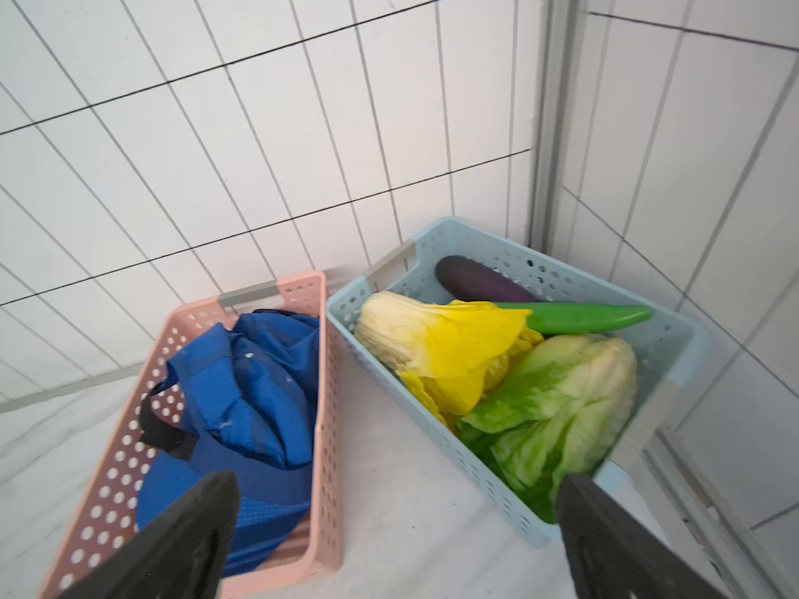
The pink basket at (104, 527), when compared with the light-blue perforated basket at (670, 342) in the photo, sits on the left.
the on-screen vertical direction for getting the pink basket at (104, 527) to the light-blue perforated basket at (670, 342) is up
